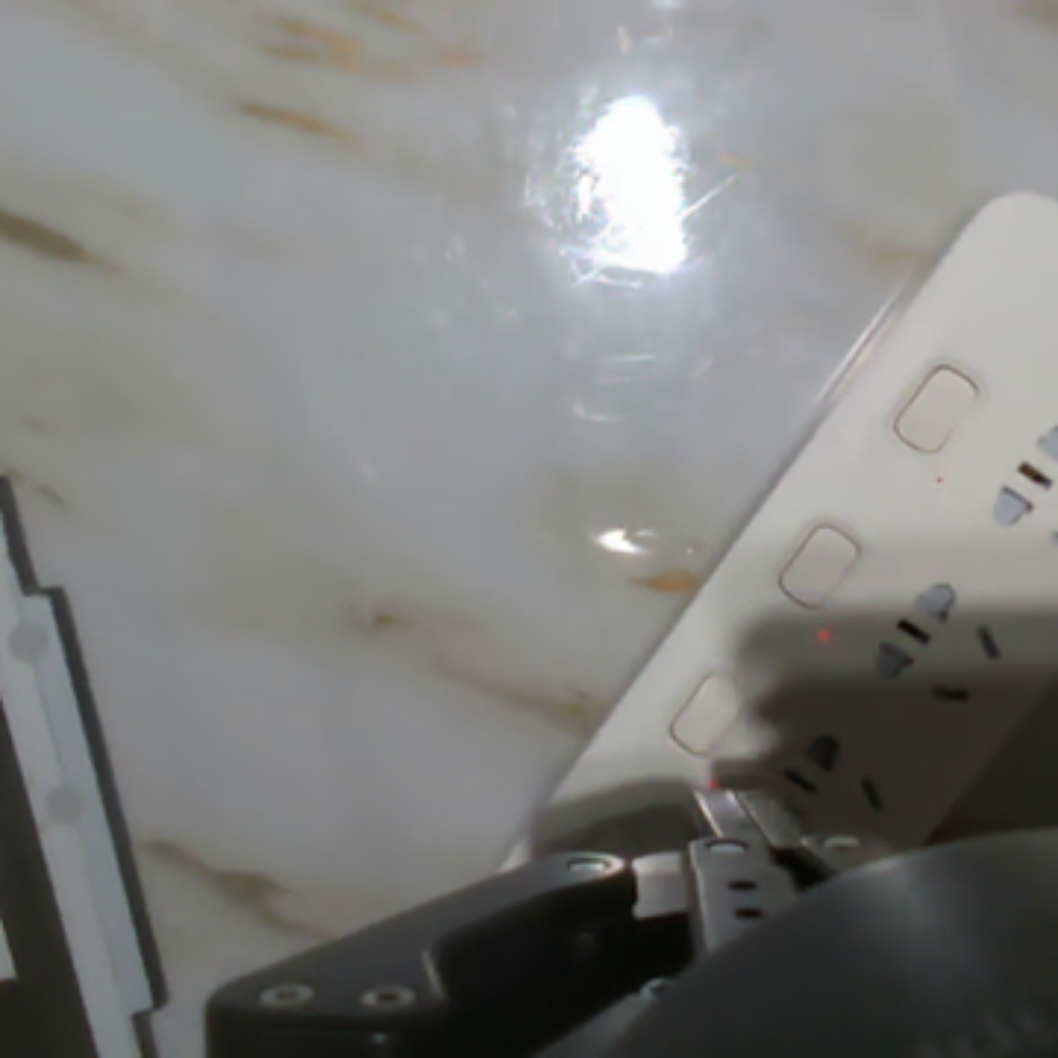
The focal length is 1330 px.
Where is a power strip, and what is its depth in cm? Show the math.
Location: (1050, 395)
Opposite edges: (778, 484), (1041, 687)
Span in pixels = sqrt((1041 - 778)**2 + (687 - 484)**2) = 332 px
True span ~ 7.3 cm
Depth = focal length * true span / span in pixels = 1330 * 7.3 / 332 = 29.2 cm
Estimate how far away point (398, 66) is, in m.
0.324
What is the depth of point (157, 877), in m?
0.353
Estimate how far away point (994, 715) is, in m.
0.298
